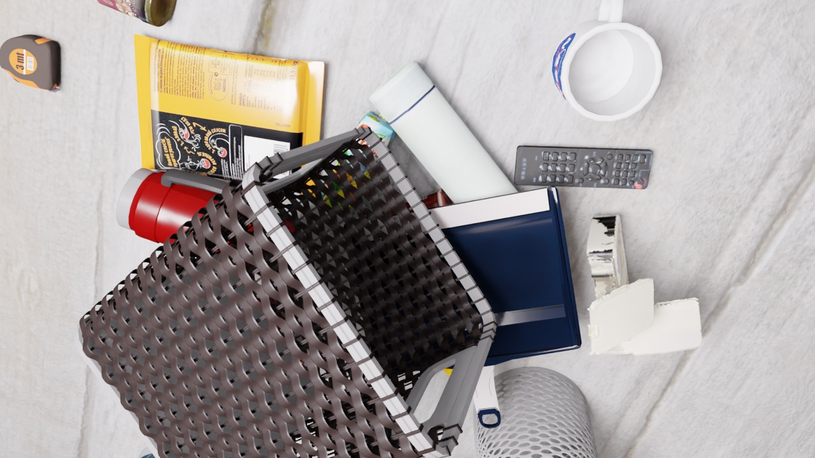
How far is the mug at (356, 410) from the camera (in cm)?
79.9
